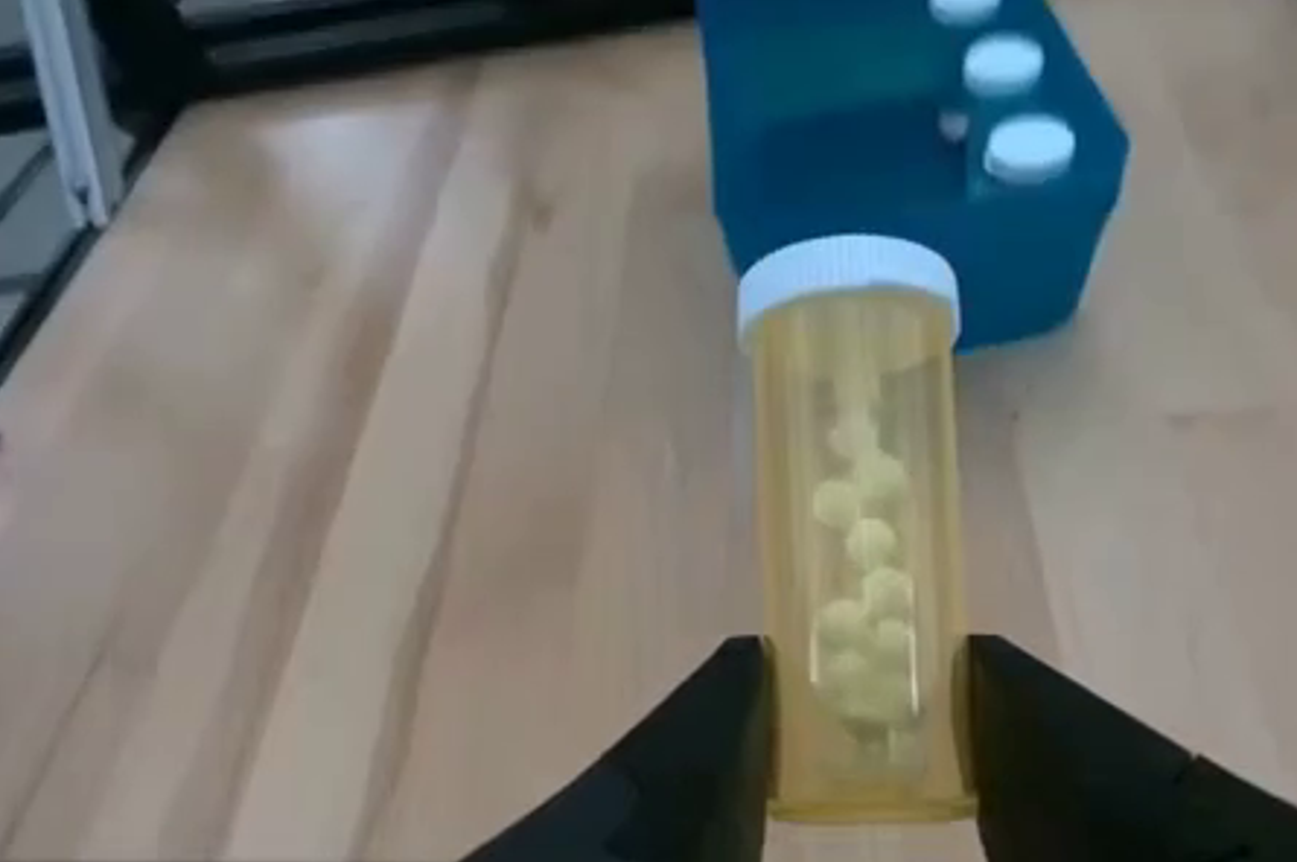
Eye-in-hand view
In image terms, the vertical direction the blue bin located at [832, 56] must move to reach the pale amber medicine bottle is down.
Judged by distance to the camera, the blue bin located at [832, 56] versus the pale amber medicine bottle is farther.
